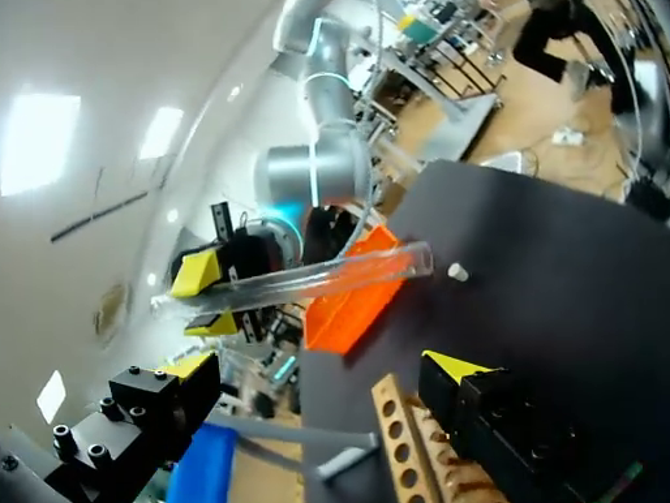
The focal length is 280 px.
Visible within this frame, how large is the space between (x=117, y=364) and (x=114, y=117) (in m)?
4.206

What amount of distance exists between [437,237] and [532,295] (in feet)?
0.853

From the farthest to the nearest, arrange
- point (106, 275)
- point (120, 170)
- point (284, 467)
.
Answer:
point (106, 275) > point (120, 170) > point (284, 467)

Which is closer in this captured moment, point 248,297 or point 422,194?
point 248,297

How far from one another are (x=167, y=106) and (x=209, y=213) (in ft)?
10.328

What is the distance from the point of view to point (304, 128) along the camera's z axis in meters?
4.890

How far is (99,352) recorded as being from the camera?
3.051 meters

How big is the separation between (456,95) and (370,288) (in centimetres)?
326.2

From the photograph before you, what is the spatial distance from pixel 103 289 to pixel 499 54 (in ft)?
18.490

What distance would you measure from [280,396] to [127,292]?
3.150m

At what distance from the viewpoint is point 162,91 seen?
79.47 inches

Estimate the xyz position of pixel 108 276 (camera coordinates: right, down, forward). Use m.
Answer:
(-2.993, 0.333, 2.770)

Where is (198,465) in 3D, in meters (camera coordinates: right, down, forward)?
(-0.158, 0.258, 0.226)

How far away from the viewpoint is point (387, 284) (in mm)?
529

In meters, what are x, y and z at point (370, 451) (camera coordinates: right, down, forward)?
(0.060, 0.305, 0.341)

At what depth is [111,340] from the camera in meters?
3.456

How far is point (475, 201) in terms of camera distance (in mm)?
455

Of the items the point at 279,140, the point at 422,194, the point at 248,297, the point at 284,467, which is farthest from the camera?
the point at 279,140

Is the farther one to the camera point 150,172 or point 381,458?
point 150,172

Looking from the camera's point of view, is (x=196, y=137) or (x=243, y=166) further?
(x=243, y=166)

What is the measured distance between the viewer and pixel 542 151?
1.200 meters

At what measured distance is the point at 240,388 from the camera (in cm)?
457.6

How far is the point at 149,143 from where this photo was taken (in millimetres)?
2302
